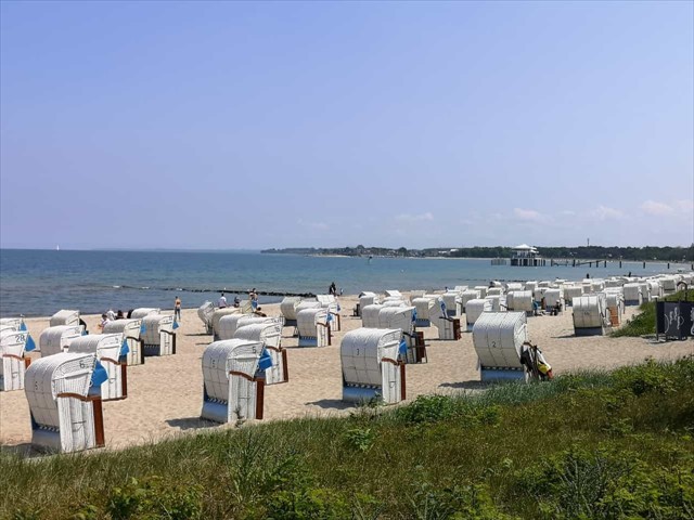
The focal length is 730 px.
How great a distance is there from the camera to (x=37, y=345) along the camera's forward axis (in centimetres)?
3092

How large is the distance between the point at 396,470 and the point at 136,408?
10.0m

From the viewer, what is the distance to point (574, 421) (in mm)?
10039

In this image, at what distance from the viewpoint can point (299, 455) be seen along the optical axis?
7.57 m

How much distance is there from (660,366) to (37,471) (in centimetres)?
1231

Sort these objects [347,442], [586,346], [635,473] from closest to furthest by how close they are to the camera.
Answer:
[635,473] < [347,442] < [586,346]

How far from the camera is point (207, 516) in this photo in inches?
231

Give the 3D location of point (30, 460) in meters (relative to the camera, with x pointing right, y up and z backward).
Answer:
(-3.82, -2.43, -8.86)

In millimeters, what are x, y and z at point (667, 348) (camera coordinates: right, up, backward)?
(9968, -2749, -22797)

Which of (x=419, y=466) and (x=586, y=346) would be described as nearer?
(x=419, y=466)

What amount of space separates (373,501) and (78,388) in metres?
8.29

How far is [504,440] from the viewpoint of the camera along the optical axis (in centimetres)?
886

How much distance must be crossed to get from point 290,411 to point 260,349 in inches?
64.1

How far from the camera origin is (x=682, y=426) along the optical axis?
9.70 m

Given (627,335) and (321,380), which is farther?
(627,335)

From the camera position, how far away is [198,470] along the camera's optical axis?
275 inches

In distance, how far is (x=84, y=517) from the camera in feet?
17.7

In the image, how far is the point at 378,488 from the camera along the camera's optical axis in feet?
22.2

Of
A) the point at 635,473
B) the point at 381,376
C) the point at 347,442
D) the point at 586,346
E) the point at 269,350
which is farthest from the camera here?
the point at 586,346

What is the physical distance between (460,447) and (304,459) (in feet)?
6.41

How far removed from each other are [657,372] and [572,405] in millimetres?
2852

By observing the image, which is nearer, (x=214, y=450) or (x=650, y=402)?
(x=214, y=450)

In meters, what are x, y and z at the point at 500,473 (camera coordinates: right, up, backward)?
(1.51, -2.11, -7.22)
